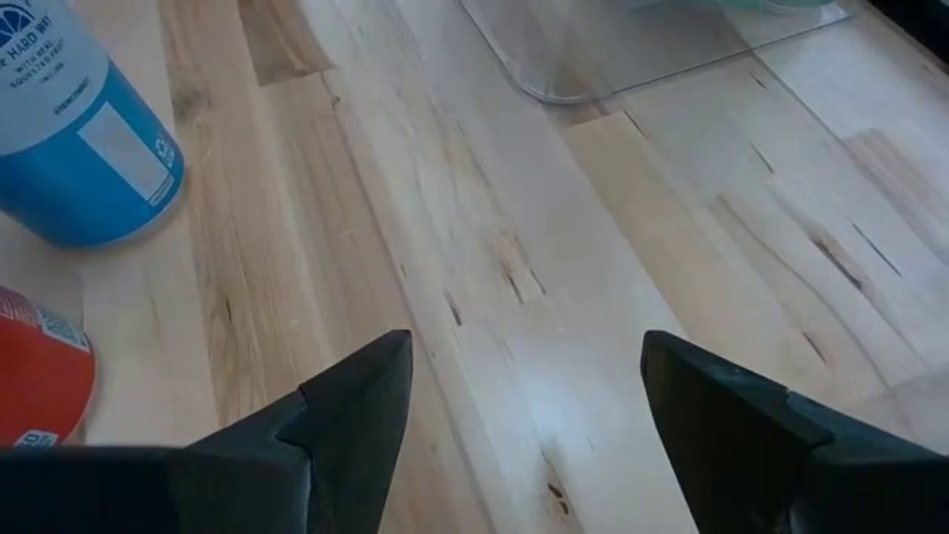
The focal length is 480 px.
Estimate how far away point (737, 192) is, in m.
0.225
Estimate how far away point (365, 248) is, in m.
0.206
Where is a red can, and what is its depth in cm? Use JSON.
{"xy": [30, 387], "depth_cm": 14.7}
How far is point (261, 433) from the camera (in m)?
0.062
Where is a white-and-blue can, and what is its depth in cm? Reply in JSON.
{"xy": [74, 135], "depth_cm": 16.0}
